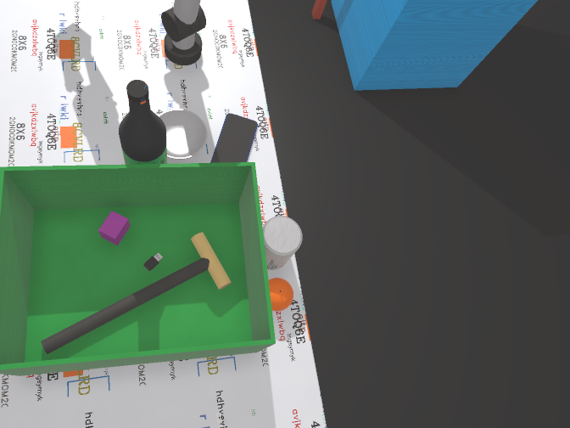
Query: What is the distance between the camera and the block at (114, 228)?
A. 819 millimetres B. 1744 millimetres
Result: A
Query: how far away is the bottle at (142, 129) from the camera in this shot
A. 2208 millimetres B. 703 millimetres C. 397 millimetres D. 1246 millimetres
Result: B
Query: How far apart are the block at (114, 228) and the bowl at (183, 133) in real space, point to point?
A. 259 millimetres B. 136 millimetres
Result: A
